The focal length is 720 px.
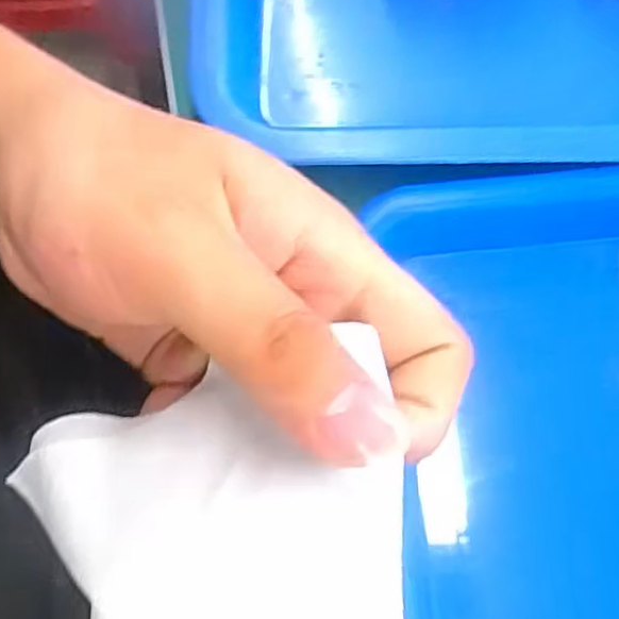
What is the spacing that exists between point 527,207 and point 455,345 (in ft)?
0.365

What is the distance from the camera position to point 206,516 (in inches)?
6.57

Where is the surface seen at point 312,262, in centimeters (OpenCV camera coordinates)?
(0.0, -1.1, 17.2)

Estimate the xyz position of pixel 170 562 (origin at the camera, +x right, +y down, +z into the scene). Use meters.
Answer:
(-0.032, 0.057, 0.162)

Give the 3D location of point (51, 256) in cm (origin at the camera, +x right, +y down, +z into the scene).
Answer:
(-5.7, -1.2, 15.5)

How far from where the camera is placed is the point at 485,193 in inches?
10.46

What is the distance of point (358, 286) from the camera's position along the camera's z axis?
0.176m

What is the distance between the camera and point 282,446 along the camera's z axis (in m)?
0.170

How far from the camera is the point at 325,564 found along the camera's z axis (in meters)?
0.160

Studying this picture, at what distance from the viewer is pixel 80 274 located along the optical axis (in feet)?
0.505

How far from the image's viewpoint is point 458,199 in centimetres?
26.6

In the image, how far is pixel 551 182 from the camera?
26.5 cm

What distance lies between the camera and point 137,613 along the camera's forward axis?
6.21 inches
